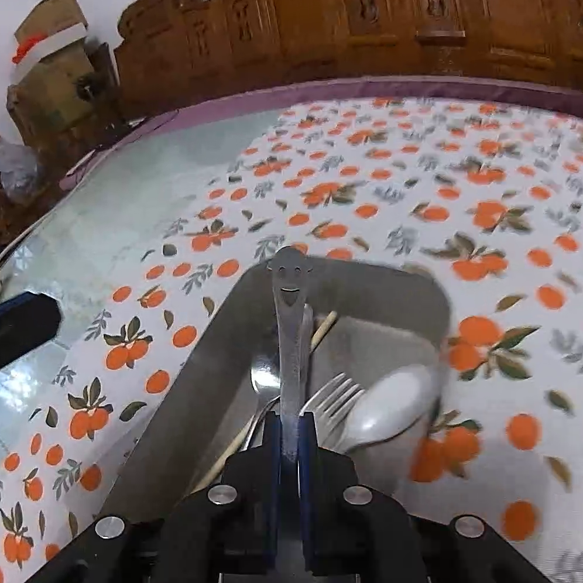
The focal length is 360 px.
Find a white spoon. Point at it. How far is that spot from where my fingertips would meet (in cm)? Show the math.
Where the fingertips would meet: at (291, 435), depth ≈ 12.9 cm
White spoon: at (405, 394), depth ≈ 18.2 cm
Ahead = object depth - fingertip depth = 18.2 - 12.9 = 5.3 cm
Right of the fingertips ≈ 6.1 cm
Down from the fingertips ≈ -0.6 cm
Straight-line distance = sqrt(ahead^2 + right^2 + down^2) = sqrt(5.3^2 + 6.1^2 + (-0.6)^2) = 8.1 cm
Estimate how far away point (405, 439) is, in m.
0.180
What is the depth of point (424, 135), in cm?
37.1
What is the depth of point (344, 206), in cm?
31.8
